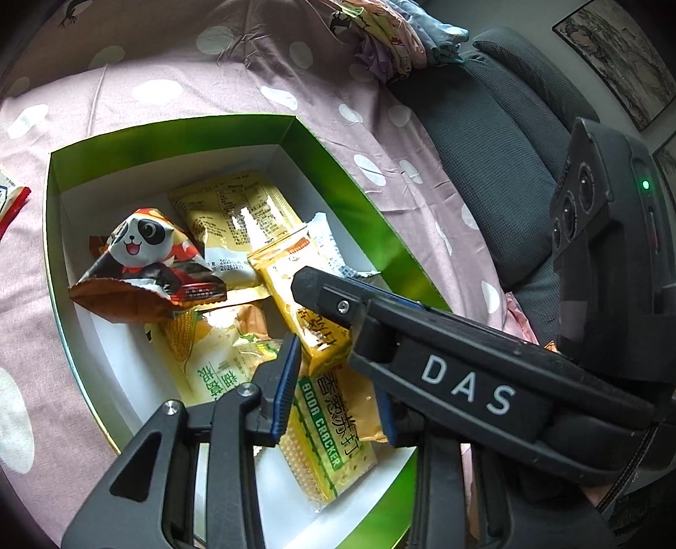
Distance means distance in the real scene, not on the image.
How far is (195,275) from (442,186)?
0.572 m

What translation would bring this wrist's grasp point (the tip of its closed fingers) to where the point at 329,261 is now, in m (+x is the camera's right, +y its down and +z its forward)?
(-0.006, -0.044, 0.040)

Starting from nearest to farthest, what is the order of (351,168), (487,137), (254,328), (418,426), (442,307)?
(418,426), (254,328), (442,307), (351,168), (487,137)

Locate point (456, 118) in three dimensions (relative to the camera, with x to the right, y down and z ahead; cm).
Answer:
(31.4, -42.1, 55.0)

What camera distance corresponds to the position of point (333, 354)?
0.117 meters

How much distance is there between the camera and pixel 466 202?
1.824 ft

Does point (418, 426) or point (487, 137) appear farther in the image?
point (487, 137)

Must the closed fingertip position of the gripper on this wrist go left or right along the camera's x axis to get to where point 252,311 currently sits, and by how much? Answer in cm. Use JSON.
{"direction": "left", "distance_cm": 5.1}

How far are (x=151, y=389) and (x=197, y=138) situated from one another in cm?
16.7

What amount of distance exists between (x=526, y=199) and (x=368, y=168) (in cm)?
46.0

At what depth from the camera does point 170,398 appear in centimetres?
11.2

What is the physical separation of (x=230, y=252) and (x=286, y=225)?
46 millimetres

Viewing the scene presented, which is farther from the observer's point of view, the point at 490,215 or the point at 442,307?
the point at 490,215

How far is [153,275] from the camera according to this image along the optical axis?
0.321 feet

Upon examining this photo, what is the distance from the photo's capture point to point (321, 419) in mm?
129

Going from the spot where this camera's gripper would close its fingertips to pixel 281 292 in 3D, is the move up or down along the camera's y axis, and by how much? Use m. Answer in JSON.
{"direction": "up", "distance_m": 0.026}

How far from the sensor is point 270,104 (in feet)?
1.013

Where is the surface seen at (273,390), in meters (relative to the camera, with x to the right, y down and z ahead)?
(-0.021, 0.037, 0.076)

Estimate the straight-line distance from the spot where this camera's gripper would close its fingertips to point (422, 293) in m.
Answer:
0.086

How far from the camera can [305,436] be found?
4.63 inches

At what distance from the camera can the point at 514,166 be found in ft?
1.742

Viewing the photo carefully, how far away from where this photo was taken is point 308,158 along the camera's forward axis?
0.203 m

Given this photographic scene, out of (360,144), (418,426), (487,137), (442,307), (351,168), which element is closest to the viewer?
(418,426)

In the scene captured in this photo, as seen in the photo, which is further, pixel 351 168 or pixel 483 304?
pixel 483 304

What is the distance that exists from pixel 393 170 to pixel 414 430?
45.1cm

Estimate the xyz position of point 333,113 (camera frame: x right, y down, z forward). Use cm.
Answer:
(-1.2, -31.6, 43.3)

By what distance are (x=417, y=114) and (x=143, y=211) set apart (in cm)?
67.9
